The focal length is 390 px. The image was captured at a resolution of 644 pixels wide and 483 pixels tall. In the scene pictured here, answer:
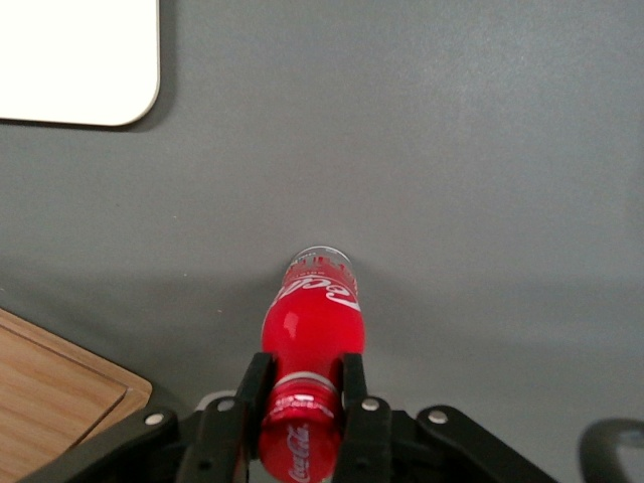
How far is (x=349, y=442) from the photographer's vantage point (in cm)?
8.6

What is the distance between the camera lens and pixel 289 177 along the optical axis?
286mm

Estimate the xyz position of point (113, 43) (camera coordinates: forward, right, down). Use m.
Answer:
(0.267, -0.148, -0.138)

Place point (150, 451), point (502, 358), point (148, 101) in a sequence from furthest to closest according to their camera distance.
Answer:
point (502, 358) > point (148, 101) > point (150, 451)

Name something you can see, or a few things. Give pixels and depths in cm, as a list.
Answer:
- tray (70, 60): 26.9 cm
- coke bottle (312, 322): 16.8 cm

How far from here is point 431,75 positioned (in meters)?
0.273

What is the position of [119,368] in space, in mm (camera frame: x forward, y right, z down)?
(307, -166, 101)

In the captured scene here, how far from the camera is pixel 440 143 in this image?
11.05 inches

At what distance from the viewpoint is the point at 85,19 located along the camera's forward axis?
265mm

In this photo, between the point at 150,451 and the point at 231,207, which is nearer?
the point at 150,451

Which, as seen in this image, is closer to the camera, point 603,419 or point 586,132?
point 586,132

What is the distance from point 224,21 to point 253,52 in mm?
28

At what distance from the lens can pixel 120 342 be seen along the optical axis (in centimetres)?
31.0

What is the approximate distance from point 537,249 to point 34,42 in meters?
0.393

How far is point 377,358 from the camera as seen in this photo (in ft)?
1.021

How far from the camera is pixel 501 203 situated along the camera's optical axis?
0.289m

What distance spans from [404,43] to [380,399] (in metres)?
0.246

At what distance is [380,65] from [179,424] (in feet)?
0.829
